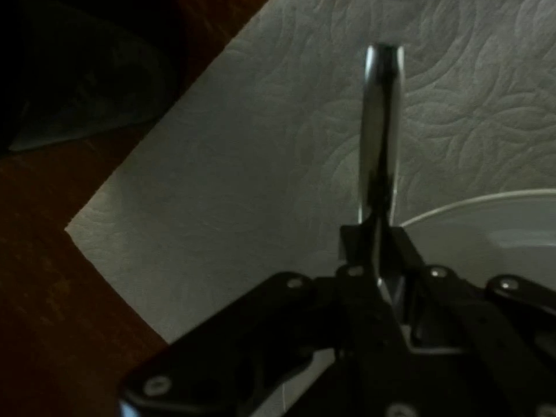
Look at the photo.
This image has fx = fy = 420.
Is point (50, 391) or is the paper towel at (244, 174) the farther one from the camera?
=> point (50, 391)
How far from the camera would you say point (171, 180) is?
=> 0.224 m
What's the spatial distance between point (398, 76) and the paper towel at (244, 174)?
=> 0.095 m
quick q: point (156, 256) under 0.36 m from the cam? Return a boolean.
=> true
